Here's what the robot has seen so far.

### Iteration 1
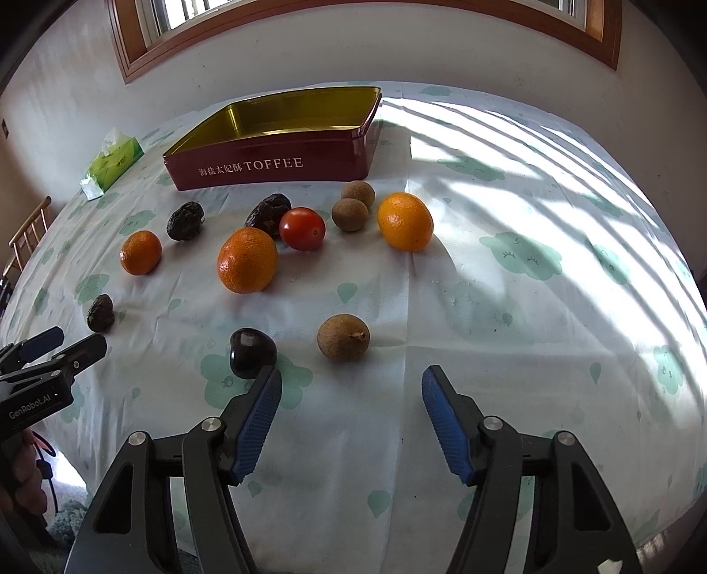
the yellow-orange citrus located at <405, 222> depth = 0.158 m
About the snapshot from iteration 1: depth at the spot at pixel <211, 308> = 0.166 m
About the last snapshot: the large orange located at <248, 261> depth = 0.144 m

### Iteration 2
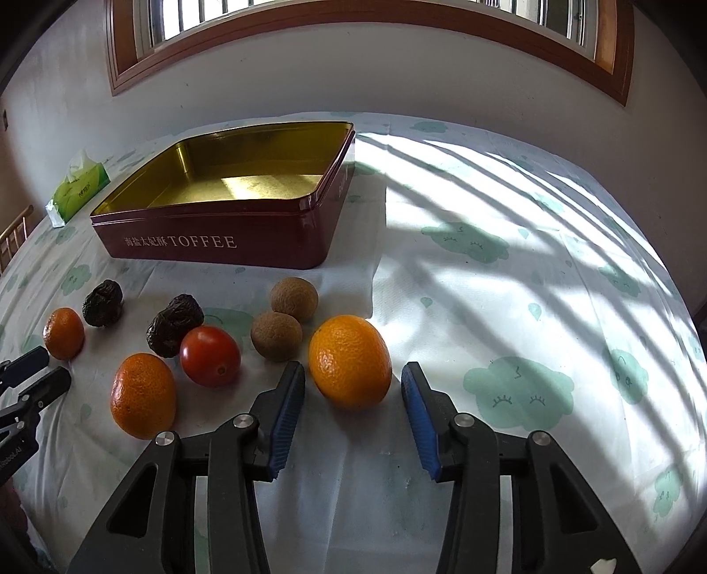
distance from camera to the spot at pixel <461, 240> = 0.194 m
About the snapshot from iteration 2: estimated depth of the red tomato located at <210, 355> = 0.107 m
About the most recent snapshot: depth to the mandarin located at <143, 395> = 0.085 m

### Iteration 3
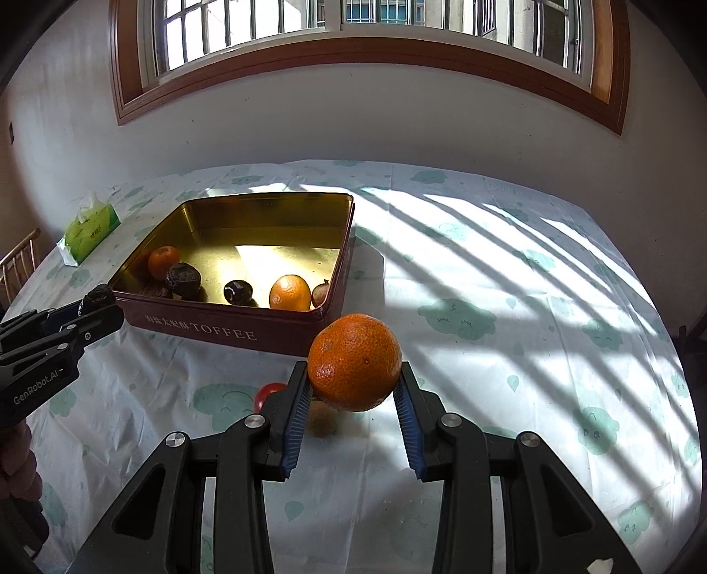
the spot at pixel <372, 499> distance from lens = 0.131 m
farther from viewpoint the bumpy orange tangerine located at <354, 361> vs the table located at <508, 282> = the table
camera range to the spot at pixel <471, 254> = 0.290 m

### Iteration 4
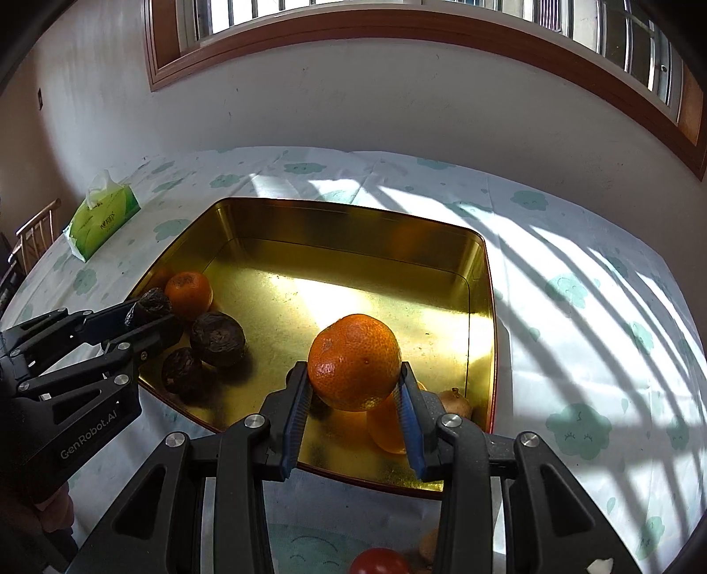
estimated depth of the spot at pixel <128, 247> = 0.273 m
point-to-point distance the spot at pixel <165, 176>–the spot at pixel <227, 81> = 0.301 m
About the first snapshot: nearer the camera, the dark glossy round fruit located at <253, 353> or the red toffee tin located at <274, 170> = the dark glossy round fruit
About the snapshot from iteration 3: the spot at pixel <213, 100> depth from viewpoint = 0.516 m
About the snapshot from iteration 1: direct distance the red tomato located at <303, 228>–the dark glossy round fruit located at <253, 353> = 0.084 m
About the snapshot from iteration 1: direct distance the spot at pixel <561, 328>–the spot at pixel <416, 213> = 0.122 m
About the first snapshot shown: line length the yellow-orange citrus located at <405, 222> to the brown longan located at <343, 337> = 0.079 m
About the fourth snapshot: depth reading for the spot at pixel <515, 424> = 0.140 m
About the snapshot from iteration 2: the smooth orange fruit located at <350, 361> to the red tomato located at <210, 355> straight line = 0.062 m
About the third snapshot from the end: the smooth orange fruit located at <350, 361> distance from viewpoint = 0.101 m
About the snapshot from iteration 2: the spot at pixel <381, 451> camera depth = 0.105 m
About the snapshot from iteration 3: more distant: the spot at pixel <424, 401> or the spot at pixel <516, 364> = the spot at pixel <516, 364>
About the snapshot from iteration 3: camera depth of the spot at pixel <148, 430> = 0.149 m
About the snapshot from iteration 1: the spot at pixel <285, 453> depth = 0.116 m
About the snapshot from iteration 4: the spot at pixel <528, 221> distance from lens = 0.288 m
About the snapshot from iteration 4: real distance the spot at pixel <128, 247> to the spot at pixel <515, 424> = 0.456 m
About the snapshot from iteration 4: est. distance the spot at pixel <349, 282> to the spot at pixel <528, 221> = 0.255 m
